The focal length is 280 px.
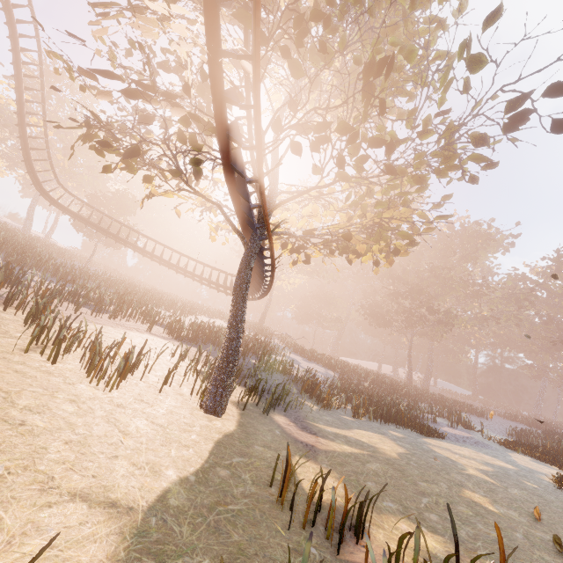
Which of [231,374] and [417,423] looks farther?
[417,423]

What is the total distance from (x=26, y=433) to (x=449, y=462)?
44.7ft

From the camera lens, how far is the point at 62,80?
4250 cm

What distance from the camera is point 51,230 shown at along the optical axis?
48.5m

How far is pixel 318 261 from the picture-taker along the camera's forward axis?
139 feet

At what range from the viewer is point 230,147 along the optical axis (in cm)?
836

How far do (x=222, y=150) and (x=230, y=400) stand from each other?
8778 millimetres

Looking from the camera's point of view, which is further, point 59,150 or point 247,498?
point 59,150

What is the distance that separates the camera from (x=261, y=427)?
9.39m

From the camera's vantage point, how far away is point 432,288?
5150 centimetres

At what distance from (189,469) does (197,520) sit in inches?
56.5

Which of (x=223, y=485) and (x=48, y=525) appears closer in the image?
(x=48, y=525)

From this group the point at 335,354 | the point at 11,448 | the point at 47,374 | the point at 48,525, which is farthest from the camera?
the point at 335,354

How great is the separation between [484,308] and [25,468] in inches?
2702

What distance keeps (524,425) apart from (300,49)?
5321 centimetres

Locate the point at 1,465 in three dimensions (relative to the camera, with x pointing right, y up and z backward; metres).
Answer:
(-4.30, -2.83, -4.32)

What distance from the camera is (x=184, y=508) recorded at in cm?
471

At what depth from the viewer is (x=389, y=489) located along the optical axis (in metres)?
7.52

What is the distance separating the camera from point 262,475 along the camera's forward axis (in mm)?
6559

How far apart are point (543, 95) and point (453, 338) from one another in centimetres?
6968

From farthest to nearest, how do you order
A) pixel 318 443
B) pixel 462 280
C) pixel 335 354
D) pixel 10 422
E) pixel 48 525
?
pixel 335 354
pixel 462 280
pixel 318 443
pixel 10 422
pixel 48 525

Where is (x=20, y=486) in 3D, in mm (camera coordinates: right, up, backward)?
(-3797, -2977, -4098)

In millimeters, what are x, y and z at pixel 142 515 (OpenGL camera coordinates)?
(-2117, -3568, -4301)
